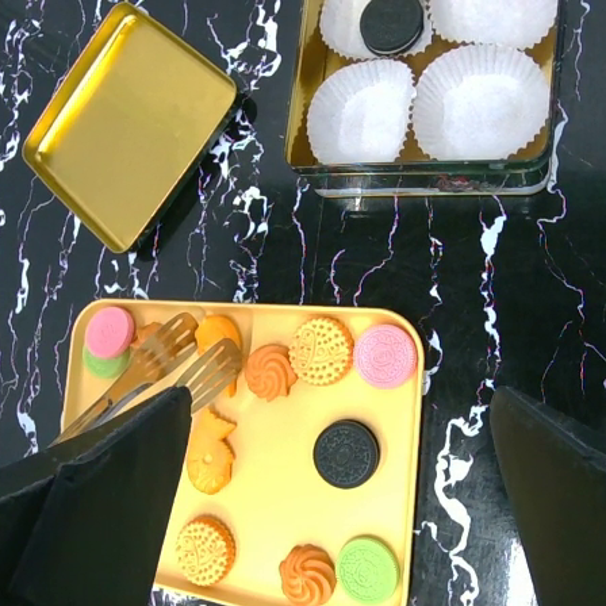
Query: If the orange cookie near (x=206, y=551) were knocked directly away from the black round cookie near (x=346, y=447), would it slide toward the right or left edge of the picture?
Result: Left
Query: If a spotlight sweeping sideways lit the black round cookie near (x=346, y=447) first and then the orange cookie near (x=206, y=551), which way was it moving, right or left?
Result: Left
